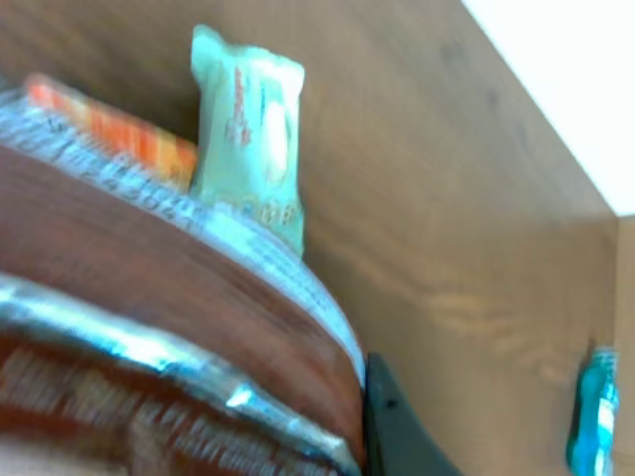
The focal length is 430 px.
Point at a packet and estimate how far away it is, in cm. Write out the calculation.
Position in the image: (249, 79)
Edge pixels: (200, 140), (298, 141)
Size in the image = √((298 - 200)² + (141 - 140)²) = 98 px
Real size ≈ 5.2 cm
Distance = focal length · real size / size in the image = 430 · 5.2 / 98 = 22.8 cm
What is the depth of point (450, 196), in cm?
40.2
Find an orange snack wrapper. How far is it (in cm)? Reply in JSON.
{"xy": [121, 131], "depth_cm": 20.3}
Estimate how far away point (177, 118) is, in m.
0.233
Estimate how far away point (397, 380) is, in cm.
33.7
